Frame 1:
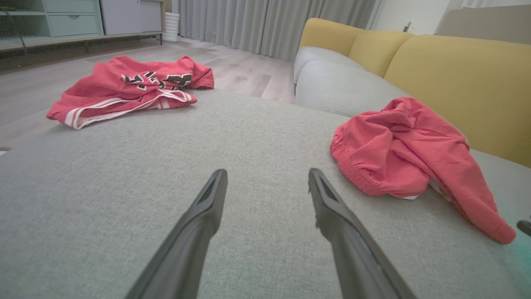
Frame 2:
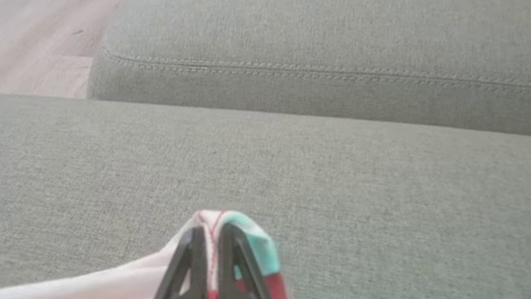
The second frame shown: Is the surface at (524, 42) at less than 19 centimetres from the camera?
No.
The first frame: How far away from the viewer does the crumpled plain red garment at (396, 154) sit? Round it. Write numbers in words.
Twenty-four centimetres.
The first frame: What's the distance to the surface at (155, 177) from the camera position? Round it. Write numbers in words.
Twenty-one centimetres.
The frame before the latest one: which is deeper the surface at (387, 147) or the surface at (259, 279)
The surface at (387, 147).
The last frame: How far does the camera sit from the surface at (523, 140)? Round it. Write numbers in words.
Twenty-eight centimetres.
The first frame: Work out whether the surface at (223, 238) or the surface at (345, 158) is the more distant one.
The surface at (345, 158).
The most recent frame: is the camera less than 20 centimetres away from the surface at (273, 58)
No.
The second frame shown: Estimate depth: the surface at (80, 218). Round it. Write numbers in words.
Eighteen centimetres.
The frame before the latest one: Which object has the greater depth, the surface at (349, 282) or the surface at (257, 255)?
The surface at (257, 255).
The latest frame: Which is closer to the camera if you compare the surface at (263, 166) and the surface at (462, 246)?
The surface at (462, 246).
